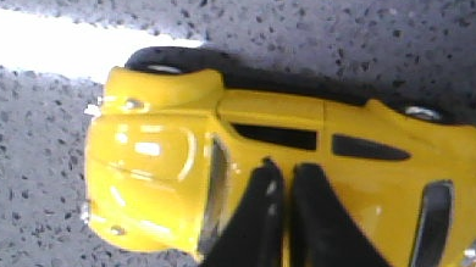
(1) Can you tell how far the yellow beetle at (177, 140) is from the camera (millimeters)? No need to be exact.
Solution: 143 millimeters
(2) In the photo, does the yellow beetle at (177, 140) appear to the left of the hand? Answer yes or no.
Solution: yes
